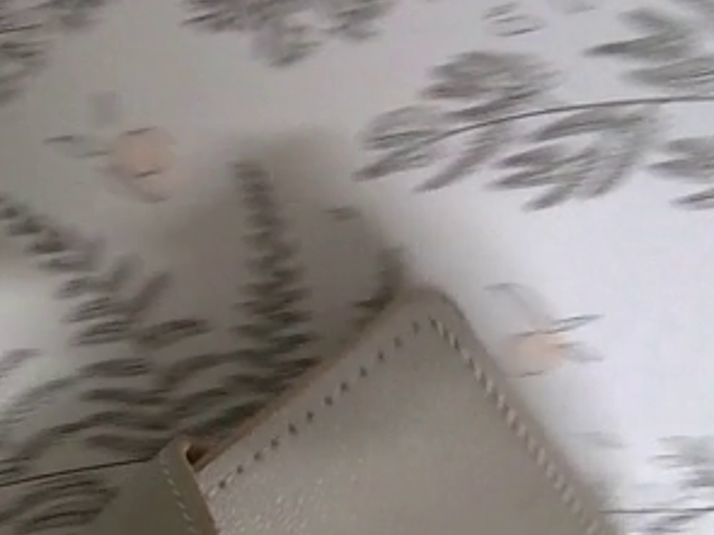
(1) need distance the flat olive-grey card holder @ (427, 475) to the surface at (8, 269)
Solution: 7.3 cm
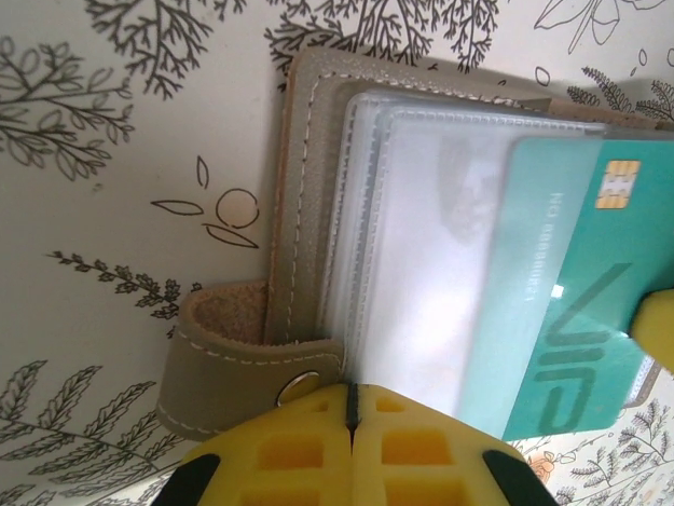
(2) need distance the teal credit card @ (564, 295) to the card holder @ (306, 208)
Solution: 6.9 cm
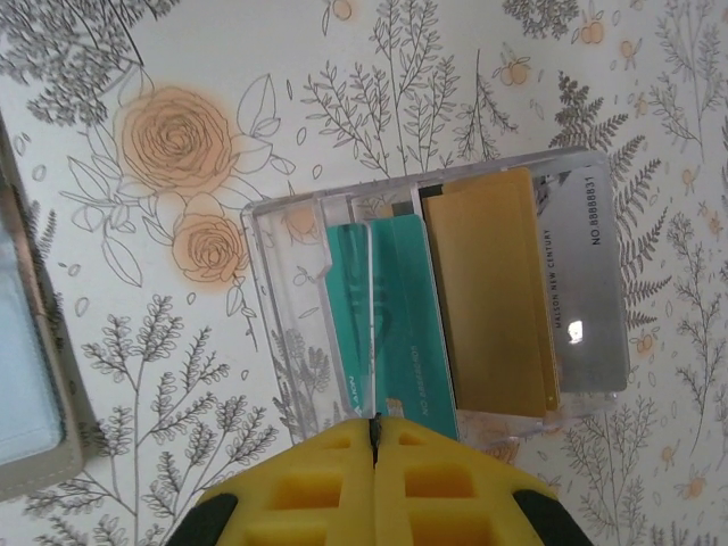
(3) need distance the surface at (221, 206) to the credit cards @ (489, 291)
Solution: 10.7 cm
